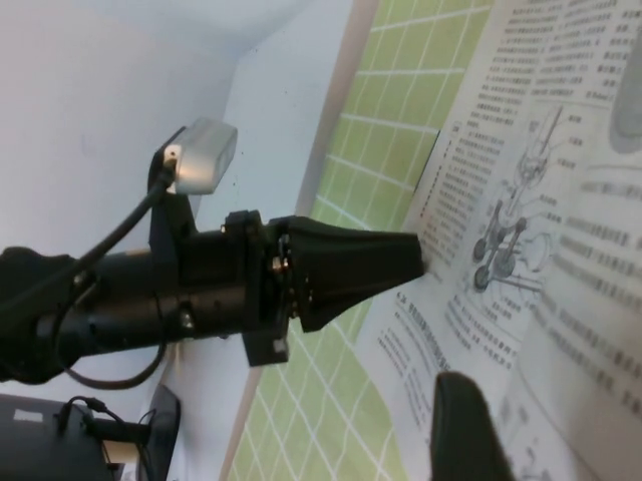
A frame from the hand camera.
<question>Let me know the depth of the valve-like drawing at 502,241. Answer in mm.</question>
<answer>271 mm</answer>
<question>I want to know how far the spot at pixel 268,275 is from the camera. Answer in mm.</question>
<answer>322 mm</answer>
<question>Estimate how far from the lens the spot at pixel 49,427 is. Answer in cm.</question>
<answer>90.4 cm</answer>
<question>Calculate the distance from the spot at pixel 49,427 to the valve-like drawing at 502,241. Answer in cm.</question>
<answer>83.5 cm</answer>
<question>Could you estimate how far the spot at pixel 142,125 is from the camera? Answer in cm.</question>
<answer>126.0 cm</answer>
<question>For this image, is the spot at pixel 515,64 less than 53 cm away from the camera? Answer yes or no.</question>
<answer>Yes</answer>
